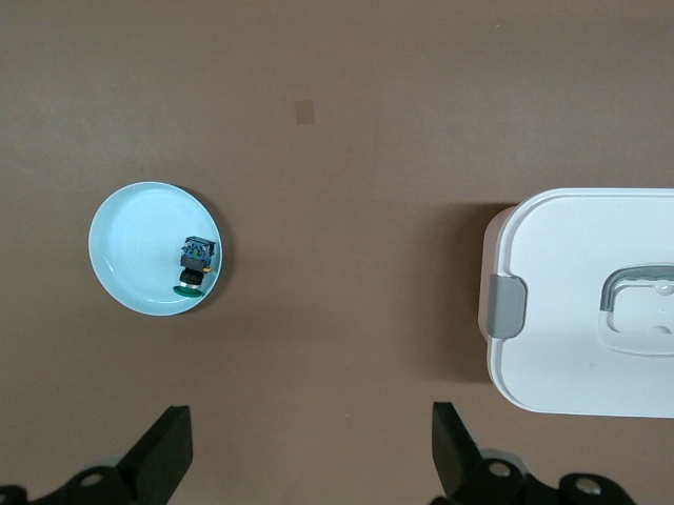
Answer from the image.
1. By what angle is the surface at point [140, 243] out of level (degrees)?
1°
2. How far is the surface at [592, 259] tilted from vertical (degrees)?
88°
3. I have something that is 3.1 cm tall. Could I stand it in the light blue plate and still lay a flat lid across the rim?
No
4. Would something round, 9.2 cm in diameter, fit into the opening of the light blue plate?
Yes
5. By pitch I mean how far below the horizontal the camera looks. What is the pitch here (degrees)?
81°
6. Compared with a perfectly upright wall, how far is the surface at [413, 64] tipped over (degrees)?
90°
